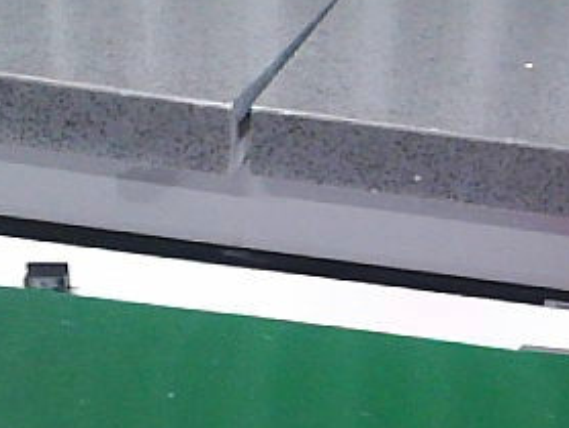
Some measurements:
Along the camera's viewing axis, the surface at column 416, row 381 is 13.7 inches out.
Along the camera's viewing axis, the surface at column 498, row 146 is 20.4 inches out.
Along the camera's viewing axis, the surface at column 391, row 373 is 13.8 inches out.
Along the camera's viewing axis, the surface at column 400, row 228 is 22.4 inches out.
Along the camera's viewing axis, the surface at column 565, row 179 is 20.4 inches out.
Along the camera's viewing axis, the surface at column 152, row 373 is 13.7 inches out.
